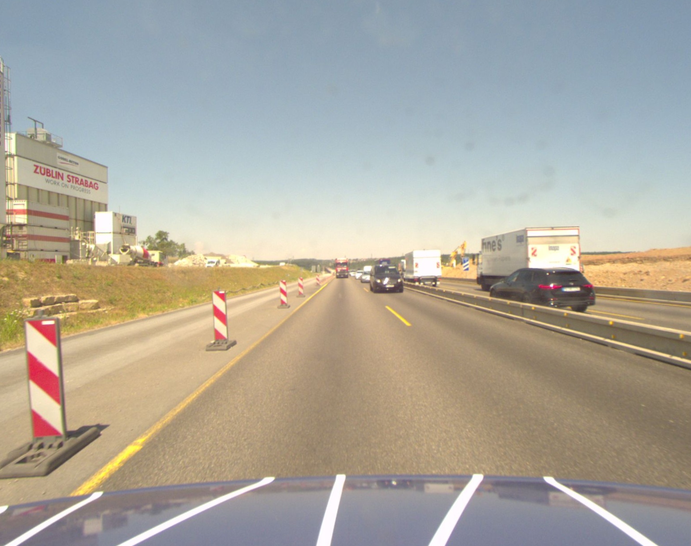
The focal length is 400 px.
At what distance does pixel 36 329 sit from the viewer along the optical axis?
13722 mm

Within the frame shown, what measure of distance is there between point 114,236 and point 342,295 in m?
44.6

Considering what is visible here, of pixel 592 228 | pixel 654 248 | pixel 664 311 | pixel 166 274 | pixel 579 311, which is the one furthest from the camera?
pixel 654 248

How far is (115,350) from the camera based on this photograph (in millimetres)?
9236

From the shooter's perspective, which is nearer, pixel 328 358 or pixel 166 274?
pixel 328 358

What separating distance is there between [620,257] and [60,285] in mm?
67734

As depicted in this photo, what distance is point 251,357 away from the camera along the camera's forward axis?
7.93m

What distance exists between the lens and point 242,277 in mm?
49003

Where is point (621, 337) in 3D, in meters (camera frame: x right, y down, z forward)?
(4.82, 1.13, 7.13)

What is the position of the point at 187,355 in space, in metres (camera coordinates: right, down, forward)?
(-3.29, 1.72, 8.37)

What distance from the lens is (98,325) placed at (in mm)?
14285

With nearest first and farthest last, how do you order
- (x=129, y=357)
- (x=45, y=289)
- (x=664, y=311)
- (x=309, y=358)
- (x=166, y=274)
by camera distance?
1. (x=309, y=358)
2. (x=129, y=357)
3. (x=664, y=311)
4. (x=45, y=289)
5. (x=166, y=274)

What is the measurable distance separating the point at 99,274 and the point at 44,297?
243 inches

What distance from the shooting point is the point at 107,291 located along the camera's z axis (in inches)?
819

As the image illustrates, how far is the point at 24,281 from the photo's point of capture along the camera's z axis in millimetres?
16735

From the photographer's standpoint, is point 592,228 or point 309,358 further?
point 592,228

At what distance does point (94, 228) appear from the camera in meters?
57.6

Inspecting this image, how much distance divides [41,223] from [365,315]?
148ft

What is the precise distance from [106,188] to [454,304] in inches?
2374

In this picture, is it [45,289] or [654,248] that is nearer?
[45,289]

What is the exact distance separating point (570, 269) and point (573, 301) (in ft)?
28.1

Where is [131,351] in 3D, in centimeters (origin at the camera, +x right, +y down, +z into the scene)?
(-482, 177, 908)

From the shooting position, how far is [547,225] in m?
18.4
